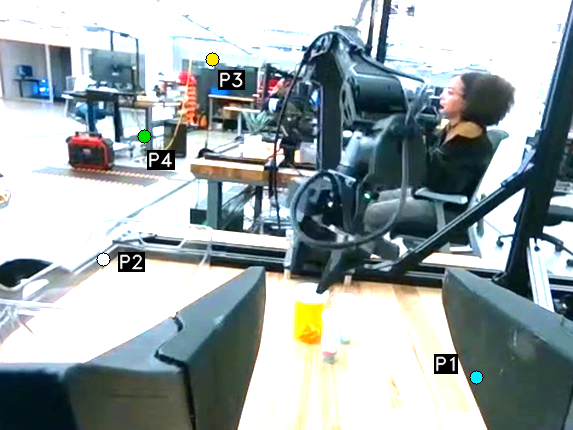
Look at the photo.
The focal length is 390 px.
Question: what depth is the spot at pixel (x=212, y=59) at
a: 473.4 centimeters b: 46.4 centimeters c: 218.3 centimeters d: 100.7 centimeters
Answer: a

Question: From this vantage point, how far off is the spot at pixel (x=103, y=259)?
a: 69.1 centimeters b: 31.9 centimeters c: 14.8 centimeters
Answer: a

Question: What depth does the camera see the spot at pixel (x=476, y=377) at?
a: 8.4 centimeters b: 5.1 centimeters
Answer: a

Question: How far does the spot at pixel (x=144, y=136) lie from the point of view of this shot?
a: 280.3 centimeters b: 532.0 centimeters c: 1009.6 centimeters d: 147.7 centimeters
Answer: b

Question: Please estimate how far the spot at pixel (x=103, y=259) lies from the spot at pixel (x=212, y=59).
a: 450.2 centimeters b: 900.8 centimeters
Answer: a

